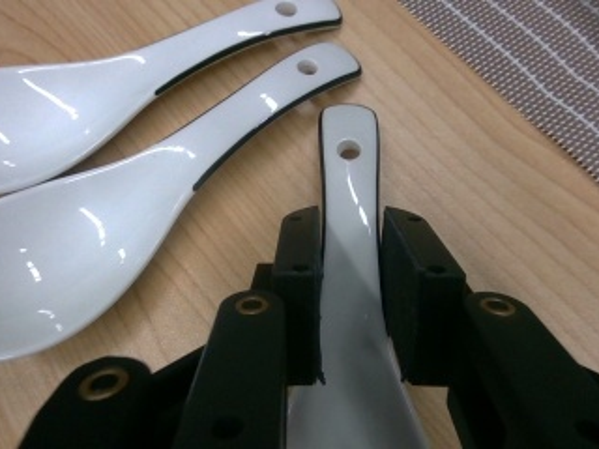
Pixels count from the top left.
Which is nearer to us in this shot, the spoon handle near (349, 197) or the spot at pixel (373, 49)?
the spoon handle near (349, 197)

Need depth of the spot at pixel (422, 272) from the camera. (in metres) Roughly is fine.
around 0.07 metres

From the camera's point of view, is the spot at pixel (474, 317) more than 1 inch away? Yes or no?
yes

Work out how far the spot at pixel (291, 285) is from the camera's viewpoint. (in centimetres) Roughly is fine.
around 8 centimetres

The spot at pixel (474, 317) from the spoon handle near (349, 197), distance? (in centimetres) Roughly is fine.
around 4 centimetres

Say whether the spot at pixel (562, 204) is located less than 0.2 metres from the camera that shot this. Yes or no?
yes

